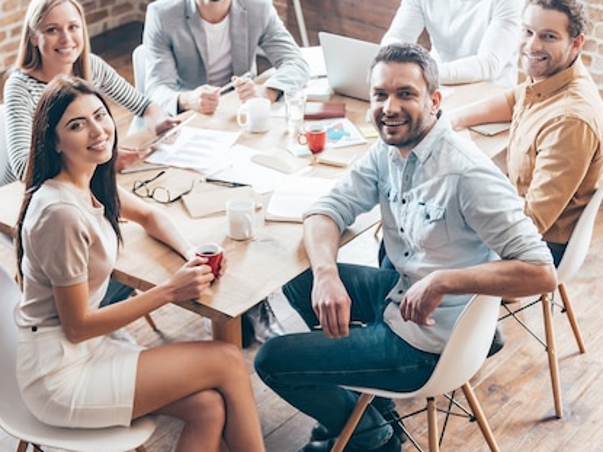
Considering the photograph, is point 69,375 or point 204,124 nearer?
point 69,375

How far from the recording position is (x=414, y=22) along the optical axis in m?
4.58

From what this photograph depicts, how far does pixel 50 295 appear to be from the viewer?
2.72m

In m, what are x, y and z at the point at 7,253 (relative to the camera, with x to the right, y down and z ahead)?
(-1.14, 0.11, 4.43)

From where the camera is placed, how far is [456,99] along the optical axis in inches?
156

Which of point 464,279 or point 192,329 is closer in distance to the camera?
point 464,279

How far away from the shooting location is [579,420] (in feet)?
11.7

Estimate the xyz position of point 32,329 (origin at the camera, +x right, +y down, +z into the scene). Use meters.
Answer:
(-0.65, 0.25, 2.75)

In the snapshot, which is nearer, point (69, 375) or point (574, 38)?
point (69, 375)

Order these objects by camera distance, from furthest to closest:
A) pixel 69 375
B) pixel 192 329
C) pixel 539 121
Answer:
1. pixel 192 329
2. pixel 539 121
3. pixel 69 375

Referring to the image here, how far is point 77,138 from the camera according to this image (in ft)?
8.97

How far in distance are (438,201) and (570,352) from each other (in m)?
1.24

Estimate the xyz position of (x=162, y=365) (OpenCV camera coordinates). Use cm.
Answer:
(-34, 34, 277)

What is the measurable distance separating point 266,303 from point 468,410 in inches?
31.6

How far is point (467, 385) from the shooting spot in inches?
121

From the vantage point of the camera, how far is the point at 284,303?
165 inches

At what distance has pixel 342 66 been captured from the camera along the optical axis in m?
3.89

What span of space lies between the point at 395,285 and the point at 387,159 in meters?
0.34

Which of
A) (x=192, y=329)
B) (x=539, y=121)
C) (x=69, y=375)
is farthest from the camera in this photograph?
(x=192, y=329)

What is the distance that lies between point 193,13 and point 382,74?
1.43 metres

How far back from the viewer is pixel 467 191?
112 inches

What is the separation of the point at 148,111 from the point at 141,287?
4.00 feet

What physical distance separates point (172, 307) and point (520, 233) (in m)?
1.69
